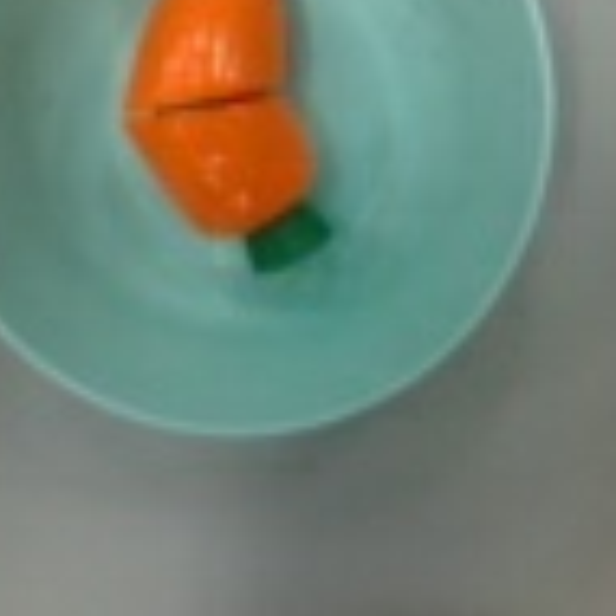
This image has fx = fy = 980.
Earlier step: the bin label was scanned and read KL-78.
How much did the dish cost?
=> The photo doesn't show what the dish cost, so I can't tell.
The light turquoise bowl seen at column 184, row 301 is how far from the camera?
=> 24.7 cm.
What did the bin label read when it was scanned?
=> The bin label read KL-78.
Please report the distance between the lens and the spot at column 22, row 230.
=> 22.5 cm.
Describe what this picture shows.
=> A shiny orange toy that looks like a carrot, with a green end and a seam across it, sits in a round turquoise dish on a grey surface.
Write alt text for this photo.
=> An orange toy carrot with a green tip in a turquoise bowl on a grey surface.
